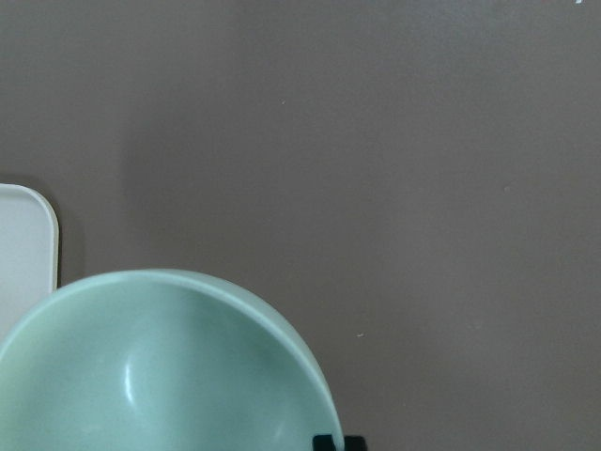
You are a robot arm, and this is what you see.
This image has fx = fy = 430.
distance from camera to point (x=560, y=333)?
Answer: 28.4 cm
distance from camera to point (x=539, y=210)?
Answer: 28.1 cm
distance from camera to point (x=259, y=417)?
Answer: 20.5 cm
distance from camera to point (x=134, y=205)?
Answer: 32.8 cm
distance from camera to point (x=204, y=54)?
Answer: 31.2 cm
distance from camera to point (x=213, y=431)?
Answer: 20.6 cm
